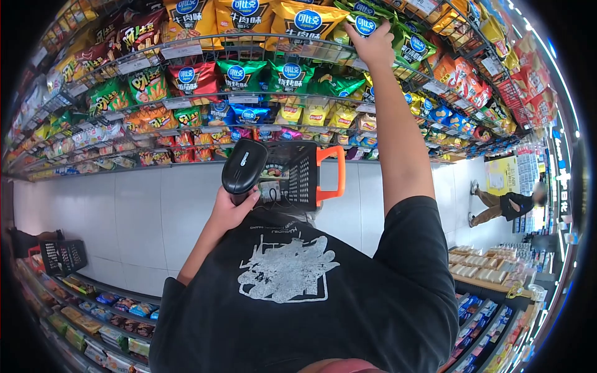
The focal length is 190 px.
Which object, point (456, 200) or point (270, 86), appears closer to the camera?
point (270, 86)

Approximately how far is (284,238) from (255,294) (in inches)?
6.73

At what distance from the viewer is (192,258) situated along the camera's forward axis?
37.2 centimetres

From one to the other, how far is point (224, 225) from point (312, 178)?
722 mm

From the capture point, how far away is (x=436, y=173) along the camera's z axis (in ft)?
6.050

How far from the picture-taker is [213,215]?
1.221 feet

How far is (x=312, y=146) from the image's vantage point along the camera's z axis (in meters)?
1.032

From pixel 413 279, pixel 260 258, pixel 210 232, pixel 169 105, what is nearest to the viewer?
pixel 413 279

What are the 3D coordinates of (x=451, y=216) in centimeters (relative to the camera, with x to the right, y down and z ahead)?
(212.7, 42.0, 185.9)

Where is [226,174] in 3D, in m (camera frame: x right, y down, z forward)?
(-0.111, -0.018, 0.310)

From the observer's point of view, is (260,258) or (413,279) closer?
(413,279)

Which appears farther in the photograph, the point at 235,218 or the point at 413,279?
the point at 235,218

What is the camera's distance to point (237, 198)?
1.186ft

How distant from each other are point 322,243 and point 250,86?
0.505 m

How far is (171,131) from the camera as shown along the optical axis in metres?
0.729

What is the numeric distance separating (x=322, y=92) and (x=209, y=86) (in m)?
0.381

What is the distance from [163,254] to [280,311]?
1.482m

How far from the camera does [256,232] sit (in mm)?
412

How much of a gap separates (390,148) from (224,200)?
0.330 meters

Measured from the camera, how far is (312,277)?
0.268 m

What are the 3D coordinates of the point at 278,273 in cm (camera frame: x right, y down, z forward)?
(-2.2, 14.7, 29.2)

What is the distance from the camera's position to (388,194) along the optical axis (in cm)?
31.0

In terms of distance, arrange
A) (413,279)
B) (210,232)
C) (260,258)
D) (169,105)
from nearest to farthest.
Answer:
1. (413,279)
2. (260,258)
3. (210,232)
4. (169,105)
